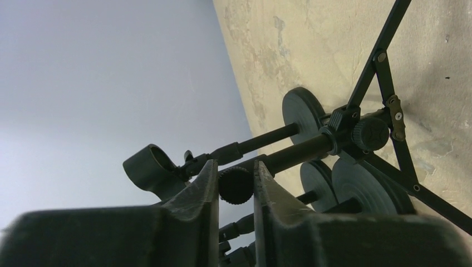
The knurled knob seen at (236,185) lies at roughly 4.7in from the camera.
